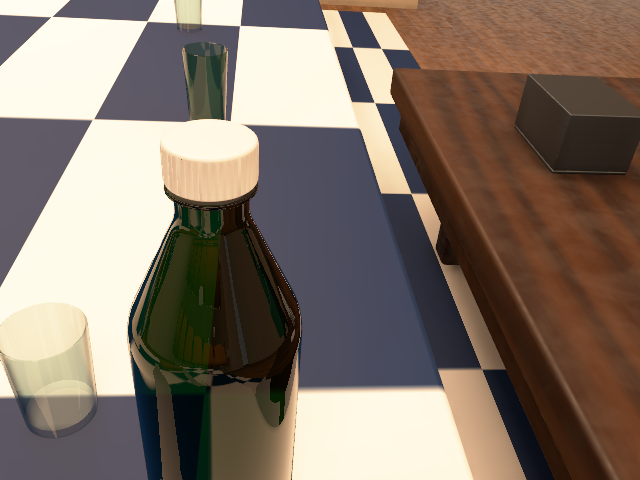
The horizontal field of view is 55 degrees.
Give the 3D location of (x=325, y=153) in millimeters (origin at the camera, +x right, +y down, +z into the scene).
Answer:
(8, -131, 925)

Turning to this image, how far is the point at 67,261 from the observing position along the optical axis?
66.4 cm

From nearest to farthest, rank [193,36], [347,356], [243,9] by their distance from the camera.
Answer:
1. [347,356]
2. [193,36]
3. [243,9]

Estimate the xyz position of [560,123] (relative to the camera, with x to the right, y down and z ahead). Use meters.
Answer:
(0.353, -0.171, 0.895)

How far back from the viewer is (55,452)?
0.469 m

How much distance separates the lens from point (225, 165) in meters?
0.201

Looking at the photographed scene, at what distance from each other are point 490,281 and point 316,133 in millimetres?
393

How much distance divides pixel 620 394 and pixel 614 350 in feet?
0.198

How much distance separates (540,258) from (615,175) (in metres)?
0.299

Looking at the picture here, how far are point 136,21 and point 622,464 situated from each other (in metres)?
1.345

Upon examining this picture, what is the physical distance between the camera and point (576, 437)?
53.8cm

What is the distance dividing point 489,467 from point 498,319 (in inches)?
11.19

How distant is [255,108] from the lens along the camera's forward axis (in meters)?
1.049

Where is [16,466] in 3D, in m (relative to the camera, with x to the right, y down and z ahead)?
(-0.228, 0.170, 0.457)

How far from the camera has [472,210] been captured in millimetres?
816

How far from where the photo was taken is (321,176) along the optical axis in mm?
864

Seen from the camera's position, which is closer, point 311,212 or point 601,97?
point 311,212

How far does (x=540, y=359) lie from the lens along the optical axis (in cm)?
60.7

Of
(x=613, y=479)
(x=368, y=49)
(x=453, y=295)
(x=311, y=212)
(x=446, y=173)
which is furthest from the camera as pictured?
(x=368, y=49)

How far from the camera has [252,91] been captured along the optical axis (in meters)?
1.113

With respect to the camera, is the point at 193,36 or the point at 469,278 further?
the point at 193,36

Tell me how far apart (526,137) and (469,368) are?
0.398 metres

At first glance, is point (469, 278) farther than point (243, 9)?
No
